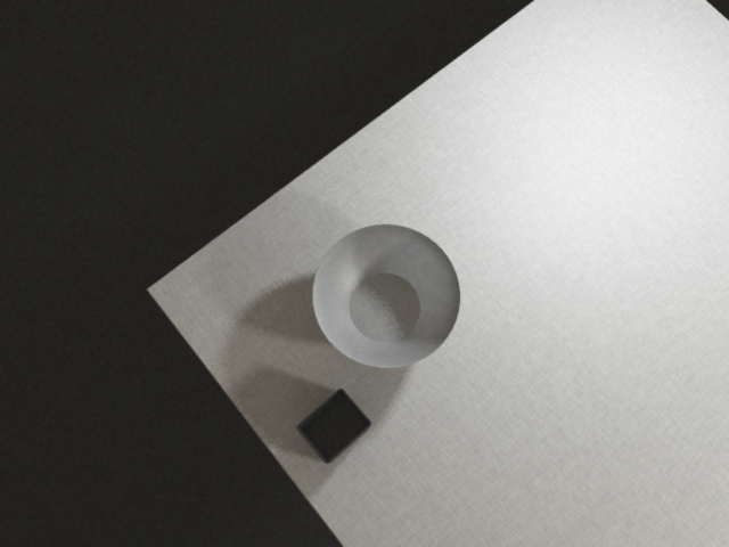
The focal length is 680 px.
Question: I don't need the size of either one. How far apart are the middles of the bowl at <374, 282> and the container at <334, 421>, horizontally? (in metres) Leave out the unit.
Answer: 0.220

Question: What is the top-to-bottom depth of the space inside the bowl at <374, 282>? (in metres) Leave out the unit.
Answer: 0.093

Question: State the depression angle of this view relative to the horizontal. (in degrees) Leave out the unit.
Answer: 74

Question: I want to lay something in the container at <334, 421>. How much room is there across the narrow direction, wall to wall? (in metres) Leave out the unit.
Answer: 0.071

